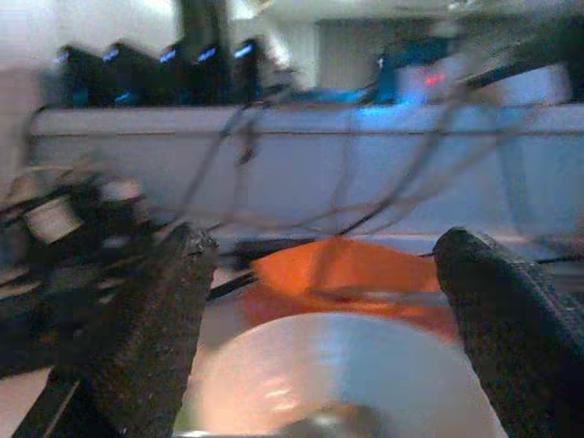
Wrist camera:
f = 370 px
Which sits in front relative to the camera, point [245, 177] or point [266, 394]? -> Point [266, 394]
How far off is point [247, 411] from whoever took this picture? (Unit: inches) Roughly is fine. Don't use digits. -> Eight inches
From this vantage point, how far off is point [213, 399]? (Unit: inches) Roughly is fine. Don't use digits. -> Eight inches
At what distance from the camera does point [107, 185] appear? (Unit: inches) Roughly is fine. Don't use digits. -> Twenty inches
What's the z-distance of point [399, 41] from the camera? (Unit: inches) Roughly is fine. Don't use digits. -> Twenty-two inches
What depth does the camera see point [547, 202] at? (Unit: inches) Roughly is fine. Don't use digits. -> Twenty-one inches
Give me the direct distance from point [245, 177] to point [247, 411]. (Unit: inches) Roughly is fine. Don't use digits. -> Sixteen inches
